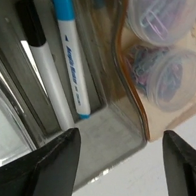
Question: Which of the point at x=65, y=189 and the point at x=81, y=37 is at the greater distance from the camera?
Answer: point at x=81, y=37

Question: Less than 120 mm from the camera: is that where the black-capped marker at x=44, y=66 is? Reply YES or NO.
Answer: NO

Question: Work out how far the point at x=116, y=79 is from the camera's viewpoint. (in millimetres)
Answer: 198

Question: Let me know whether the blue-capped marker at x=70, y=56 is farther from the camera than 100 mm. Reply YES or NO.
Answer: YES

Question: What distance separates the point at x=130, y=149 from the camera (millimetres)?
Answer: 213

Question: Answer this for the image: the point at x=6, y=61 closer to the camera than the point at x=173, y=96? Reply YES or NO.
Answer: YES

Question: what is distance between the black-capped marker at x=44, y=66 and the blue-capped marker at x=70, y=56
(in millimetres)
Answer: 21

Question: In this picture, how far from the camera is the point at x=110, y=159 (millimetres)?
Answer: 211

